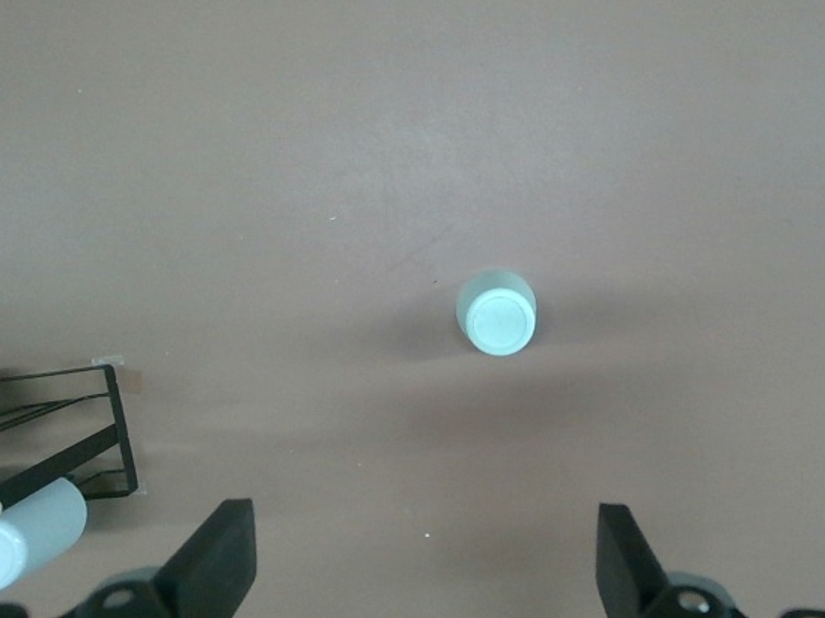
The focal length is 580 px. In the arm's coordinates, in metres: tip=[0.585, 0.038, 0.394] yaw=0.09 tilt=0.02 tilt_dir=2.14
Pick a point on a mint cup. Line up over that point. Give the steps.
Mint cup: pixel (497, 316)
Where the gripper would land: (458, 325)
Gap right in the picture ≈ 0.034 m
Gap up in the picture ≈ 0.019 m
Picture right, in the arm's axes = (cos(yaw), sin(yaw)) = (cos(0.09), sin(0.09)) = (0.996, 0.090)
Picture up, in the arm's axes = (-sin(yaw), cos(yaw)) = (-0.090, 0.996)
Move = gap right × picture right + gap up × picture up = 0.034 × (0.996, 0.090) + 0.019 × (-0.090, 0.996) = (0.032, 0.022) m
Target = tip + move = (0.585, 0.038) + (0.032, 0.022) = (0.617, 0.060) m
Length of the move = √(0.032² + 0.022²) = 0.039 m
Lined up before moving (within 0.02 m)? 0.039 ≥ 0.02, so no
